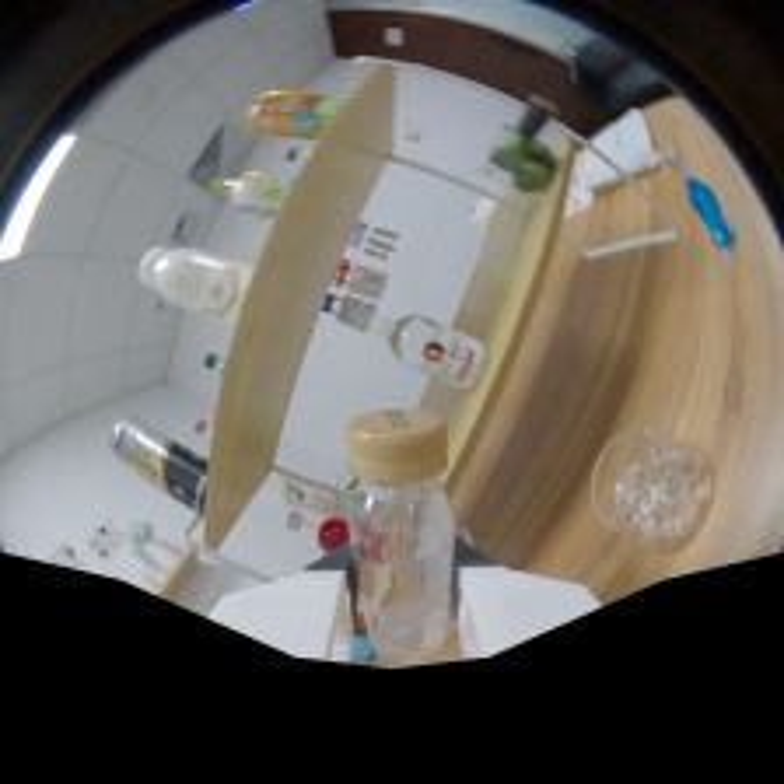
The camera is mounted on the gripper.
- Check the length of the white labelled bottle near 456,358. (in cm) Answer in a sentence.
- Along its longest axis, the white labelled bottle near 456,358 measures 8.4 cm.
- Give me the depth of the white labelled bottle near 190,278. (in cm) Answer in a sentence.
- The distance between the lens and the white labelled bottle near 190,278 is 18.7 cm.
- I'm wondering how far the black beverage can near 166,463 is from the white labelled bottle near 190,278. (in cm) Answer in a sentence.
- The black beverage can near 166,463 lies at a distance from the white labelled bottle near 190,278 of about 16.8 cm.
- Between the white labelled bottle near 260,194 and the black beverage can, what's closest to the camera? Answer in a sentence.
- Of the white labelled bottle near 260,194 and the black beverage can, the lower depth value goes to the white labelled bottle.
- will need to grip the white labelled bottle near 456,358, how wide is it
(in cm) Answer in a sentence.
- The real-world width of the white labelled bottle near 456,358 is close to 3.7 cm.
